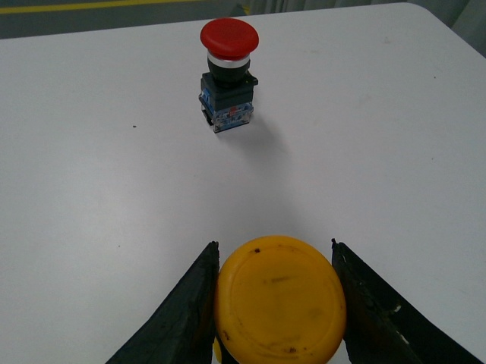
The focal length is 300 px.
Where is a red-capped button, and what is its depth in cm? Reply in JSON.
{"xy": [230, 38], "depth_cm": 19.0}
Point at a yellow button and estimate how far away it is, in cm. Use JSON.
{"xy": [281, 306], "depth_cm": 7.8}
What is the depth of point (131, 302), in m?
0.17
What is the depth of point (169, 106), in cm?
25.4
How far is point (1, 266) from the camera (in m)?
0.17
